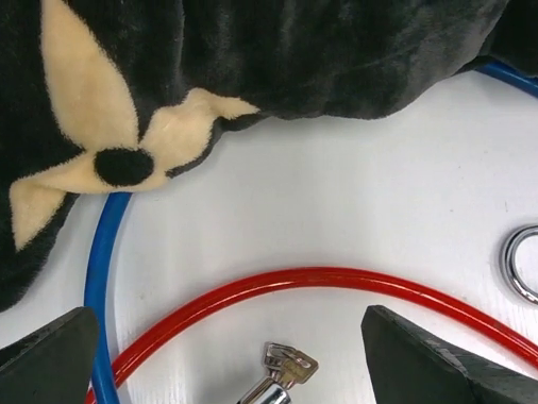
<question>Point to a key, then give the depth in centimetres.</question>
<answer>(288, 365), 26.3 cm</answer>
